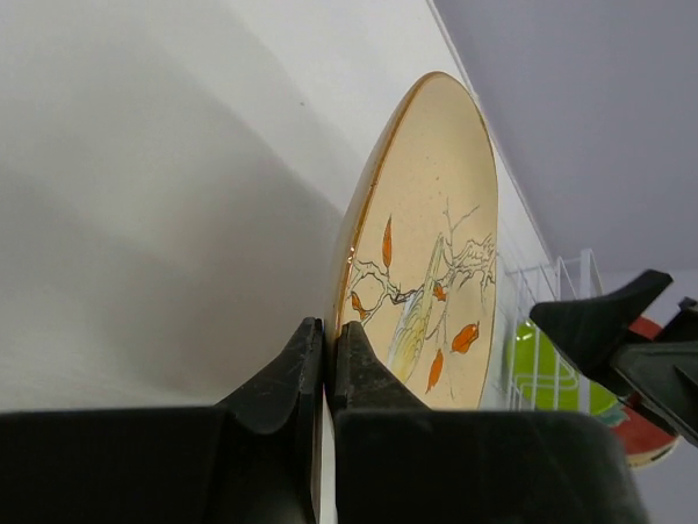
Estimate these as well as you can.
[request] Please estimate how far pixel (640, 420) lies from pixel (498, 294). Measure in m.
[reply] around 0.240 m
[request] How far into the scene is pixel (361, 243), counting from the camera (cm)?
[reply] around 16.2 cm
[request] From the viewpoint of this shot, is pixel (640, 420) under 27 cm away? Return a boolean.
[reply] false
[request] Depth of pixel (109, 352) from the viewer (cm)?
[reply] around 18.7 cm
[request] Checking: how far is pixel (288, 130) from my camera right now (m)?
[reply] around 0.293 m
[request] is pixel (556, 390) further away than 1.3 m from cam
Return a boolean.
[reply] false
